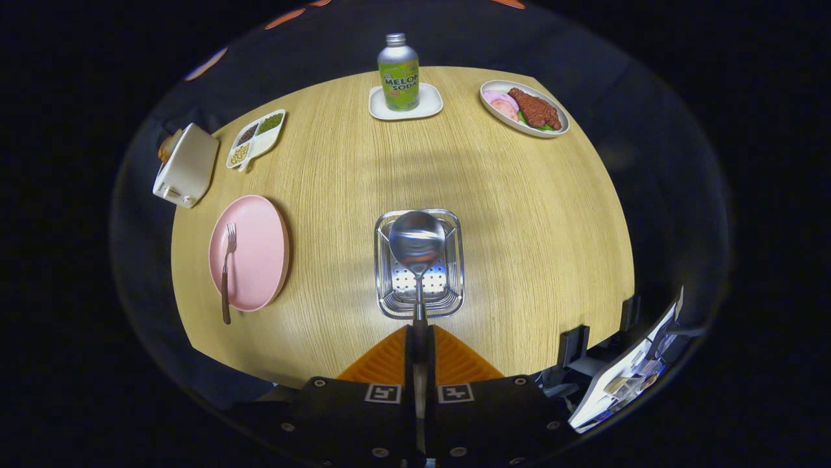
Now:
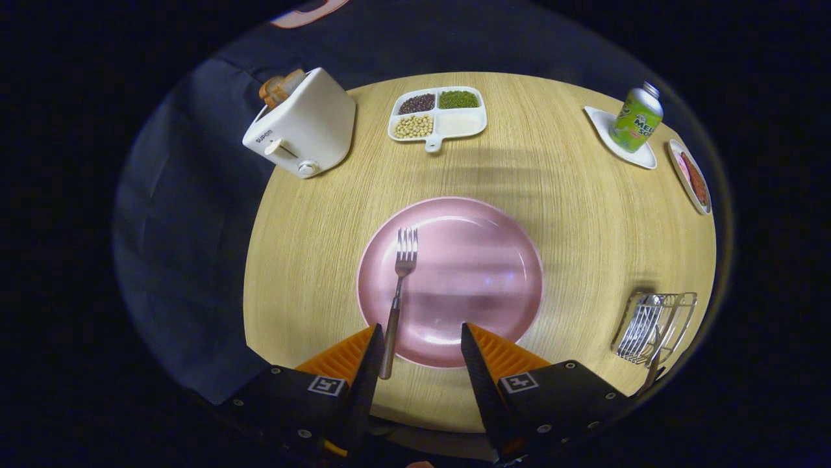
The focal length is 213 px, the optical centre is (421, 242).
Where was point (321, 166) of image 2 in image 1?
[195, 197]
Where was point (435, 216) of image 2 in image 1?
[240, 212]
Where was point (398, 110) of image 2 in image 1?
[237, 143]
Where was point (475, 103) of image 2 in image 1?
[279, 122]
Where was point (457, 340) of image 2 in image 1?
[261, 293]
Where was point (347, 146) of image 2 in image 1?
[208, 178]
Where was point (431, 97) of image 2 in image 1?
[256, 127]
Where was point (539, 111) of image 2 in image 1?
[326, 110]
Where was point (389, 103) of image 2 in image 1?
[237, 136]
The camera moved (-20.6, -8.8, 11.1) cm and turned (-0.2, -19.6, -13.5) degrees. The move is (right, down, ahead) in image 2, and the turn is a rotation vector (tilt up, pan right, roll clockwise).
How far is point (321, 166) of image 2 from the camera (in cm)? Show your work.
Same point in image 1: (195, 197)
Lens distortion: too large to triangulate
Estimated depth ≈ 30.7 cm
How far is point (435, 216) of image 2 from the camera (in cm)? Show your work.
Same point in image 1: (240, 212)
Lens distortion: too large to triangulate
Estimated depth ≈ 25.0 cm
